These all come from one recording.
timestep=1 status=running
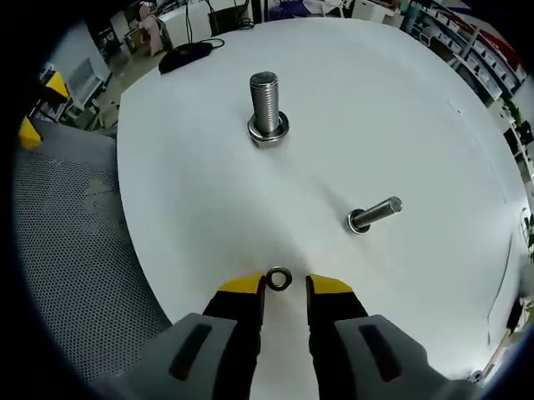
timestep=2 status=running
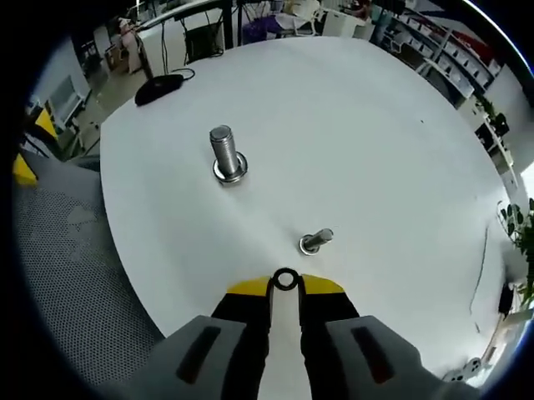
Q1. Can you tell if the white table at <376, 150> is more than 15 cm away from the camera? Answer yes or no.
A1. Yes

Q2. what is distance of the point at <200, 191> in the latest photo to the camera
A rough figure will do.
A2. 18 cm

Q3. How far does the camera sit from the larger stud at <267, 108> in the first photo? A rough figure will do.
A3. 12 cm

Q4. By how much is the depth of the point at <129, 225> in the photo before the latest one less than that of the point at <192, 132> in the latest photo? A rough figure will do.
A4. 8 cm

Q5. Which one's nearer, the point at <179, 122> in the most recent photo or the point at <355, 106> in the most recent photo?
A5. The point at <179, 122> in the most recent photo

